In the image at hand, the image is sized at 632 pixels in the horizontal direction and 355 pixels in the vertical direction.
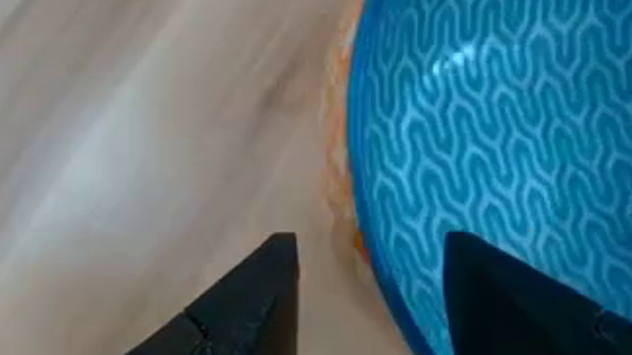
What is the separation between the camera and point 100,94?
151 mm

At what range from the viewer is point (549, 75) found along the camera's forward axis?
0.486 feet

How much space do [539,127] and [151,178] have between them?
0.093 m

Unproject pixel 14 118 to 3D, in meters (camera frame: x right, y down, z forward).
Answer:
(-0.072, -0.014, 0.150)

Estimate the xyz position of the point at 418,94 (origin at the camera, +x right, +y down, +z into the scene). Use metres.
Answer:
(0.022, -0.018, 0.138)

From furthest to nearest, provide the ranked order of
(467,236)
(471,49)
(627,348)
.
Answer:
(471,49)
(467,236)
(627,348)

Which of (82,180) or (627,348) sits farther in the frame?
(82,180)

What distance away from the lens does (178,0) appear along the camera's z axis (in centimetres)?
15.1

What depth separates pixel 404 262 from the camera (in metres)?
0.133

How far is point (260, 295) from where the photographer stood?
79 millimetres

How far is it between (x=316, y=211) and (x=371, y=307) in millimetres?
26

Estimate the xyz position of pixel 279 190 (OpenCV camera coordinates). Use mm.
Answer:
(-9, 3, 152)

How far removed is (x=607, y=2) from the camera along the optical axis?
14.7 centimetres

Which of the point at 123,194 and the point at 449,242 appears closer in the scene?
the point at 449,242

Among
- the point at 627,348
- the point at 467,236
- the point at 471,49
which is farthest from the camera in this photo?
the point at 471,49

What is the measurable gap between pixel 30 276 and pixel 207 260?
42 millimetres

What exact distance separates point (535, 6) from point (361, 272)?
74 mm

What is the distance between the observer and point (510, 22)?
5.69 inches

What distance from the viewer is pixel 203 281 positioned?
0.498 feet

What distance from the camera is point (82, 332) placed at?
0.493ft

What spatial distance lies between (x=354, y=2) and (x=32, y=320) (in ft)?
0.354

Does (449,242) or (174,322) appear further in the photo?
(449,242)

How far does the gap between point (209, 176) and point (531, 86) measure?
0.259ft
